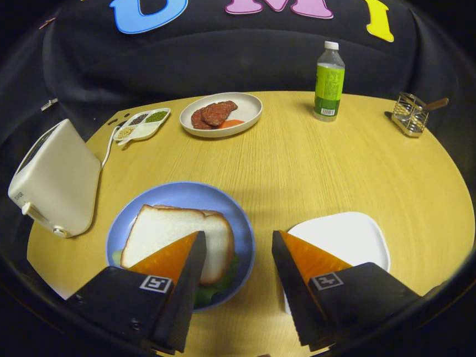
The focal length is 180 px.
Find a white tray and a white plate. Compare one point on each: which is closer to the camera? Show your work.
White tray: at (350, 238), depth ≈ 18.4 cm
White plate: at (245, 110), depth ≈ 44.5 cm
Comparison: 18.4 < 44.5
Closer to the camera: white tray
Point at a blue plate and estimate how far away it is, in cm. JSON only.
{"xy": [169, 193], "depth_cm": 25.8}
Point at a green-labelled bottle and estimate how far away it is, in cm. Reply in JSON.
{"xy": [329, 82], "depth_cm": 31.0}
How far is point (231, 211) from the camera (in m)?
0.22
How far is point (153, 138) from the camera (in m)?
0.41
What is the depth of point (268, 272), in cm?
18.0
